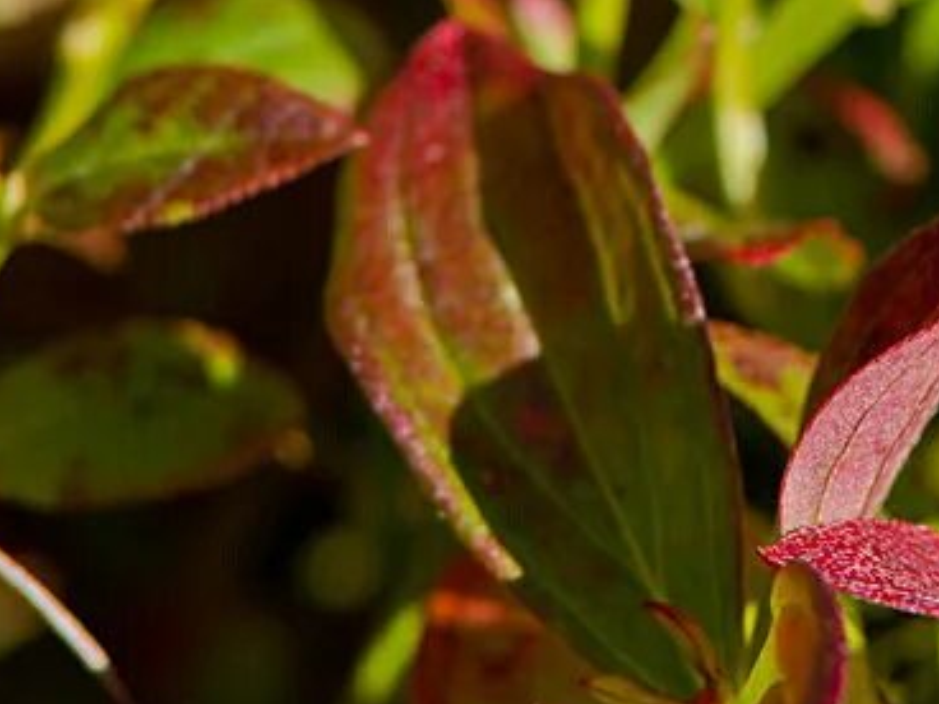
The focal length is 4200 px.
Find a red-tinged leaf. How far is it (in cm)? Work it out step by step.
Position in the image: (544, 353)
Endpoints: (419, 47), (685, 700)
Size in pixels = √((685 − 419)² + (700 − 47)²) = 705 px
Actual size ≈ 1.7 cm
Distance = focal length × actual size / size in pixels = 4200 × 1.7 / 705 = 10.1 cm
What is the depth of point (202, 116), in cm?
10.4
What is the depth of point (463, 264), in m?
0.104
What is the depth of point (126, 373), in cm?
11.1
